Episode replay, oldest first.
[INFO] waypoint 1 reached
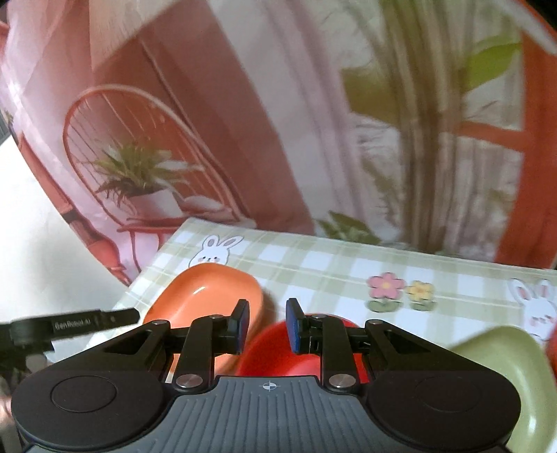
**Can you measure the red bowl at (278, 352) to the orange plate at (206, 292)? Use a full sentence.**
From the red bowl at (278, 352) to the orange plate at (206, 292) it is 6.3 in.

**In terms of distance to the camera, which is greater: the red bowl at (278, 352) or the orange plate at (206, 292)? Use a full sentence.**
Comparing how far the red bowl at (278, 352) and the orange plate at (206, 292) are from the camera, the farther is the orange plate.

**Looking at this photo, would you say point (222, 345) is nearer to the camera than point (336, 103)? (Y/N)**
Y.

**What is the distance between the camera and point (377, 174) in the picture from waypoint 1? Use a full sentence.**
Point (377, 174) in the picture from waypoint 1 appears at a camera distance of 11.1 in.

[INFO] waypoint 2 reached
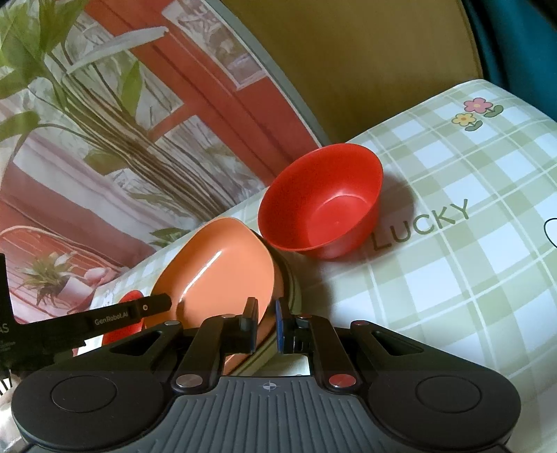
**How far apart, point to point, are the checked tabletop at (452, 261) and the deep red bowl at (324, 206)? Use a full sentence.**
The checked tabletop at (452, 261) and the deep red bowl at (324, 206) are 5.6 in apart.

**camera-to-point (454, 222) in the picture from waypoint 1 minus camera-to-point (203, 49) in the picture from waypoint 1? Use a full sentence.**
Measured from the camera, point (454, 222) in the picture from waypoint 1 sits behind point (203, 49) in the picture from waypoint 1 by 1.8 in.

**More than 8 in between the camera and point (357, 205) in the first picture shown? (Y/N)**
Y.

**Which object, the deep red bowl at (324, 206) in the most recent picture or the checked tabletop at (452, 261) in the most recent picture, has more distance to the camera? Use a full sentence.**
Between the deep red bowl at (324, 206) in the most recent picture and the checked tabletop at (452, 261) in the most recent picture, the object deeper in the scene is the deep red bowl.

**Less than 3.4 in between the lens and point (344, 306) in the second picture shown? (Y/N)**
N.

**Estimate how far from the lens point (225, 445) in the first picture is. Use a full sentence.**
Looking through the camera, point (225, 445) in the first picture is about 1.5 in away.

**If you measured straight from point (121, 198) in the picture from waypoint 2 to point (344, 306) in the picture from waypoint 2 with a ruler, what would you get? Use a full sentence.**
Point (121, 198) in the picture from waypoint 2 and point (344, 306) in the picture from waypoint 2 are 15.9 in apart.

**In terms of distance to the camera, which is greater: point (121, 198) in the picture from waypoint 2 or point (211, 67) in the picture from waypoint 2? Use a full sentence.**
Measured from the camera, the farther of point (121, 198) in the picture from waypoint 2 and point (211, 67) in the picture from waypoint 2 is point (121, 198) in the picture from waypoint 2.

